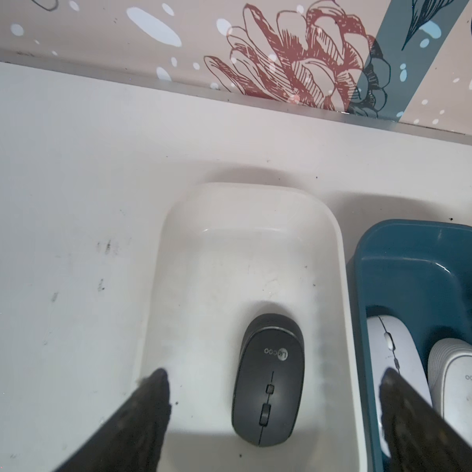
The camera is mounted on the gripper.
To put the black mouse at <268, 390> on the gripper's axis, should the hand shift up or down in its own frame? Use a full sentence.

In the tool frame, pointing straight at the black mouse at <268, 390> requires the gripper to move down.

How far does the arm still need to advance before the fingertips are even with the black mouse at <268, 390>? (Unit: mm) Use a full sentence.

To be level with the black mouse at <268, 390>, the gripper must still advance 78 mm.

